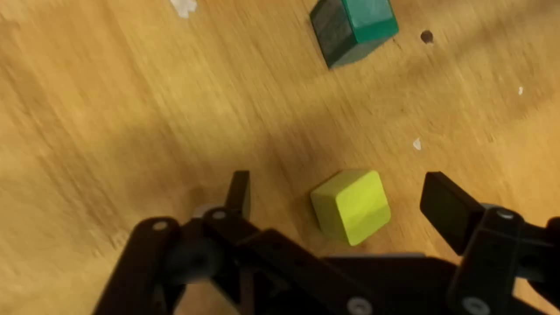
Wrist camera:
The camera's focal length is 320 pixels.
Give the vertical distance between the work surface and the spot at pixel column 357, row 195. It's 1.4 in up.
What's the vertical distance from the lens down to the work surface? It's 7.5 in up.
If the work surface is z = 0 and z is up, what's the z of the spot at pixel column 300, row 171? It's 0.0 in up.
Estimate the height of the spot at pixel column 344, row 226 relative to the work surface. It's 1.4 in up.
